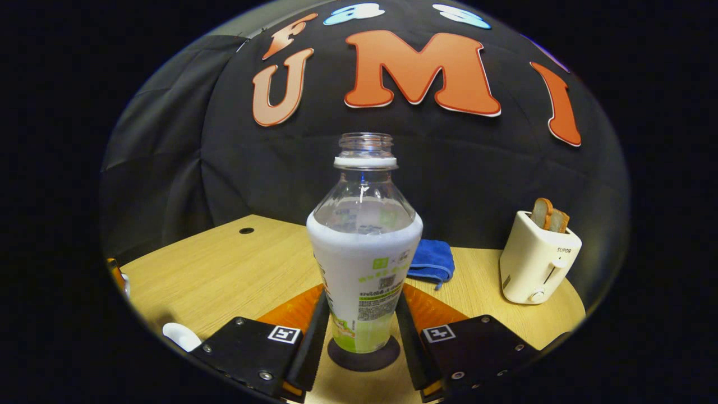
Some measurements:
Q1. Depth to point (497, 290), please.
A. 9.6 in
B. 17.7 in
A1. A.

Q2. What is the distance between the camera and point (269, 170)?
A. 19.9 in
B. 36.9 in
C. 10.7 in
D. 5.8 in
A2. A.

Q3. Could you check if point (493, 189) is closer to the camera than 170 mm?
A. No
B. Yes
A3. A.

